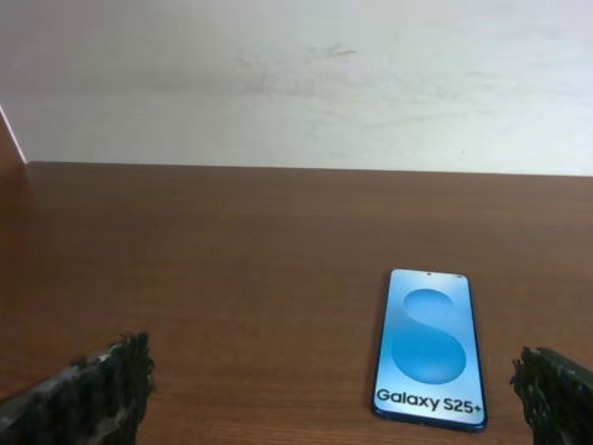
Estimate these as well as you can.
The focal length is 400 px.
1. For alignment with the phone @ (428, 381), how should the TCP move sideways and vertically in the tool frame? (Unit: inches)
That's 2.5 inches right and 6.1 inches down.
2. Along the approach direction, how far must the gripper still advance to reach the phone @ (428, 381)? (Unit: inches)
5.4 inches or so.
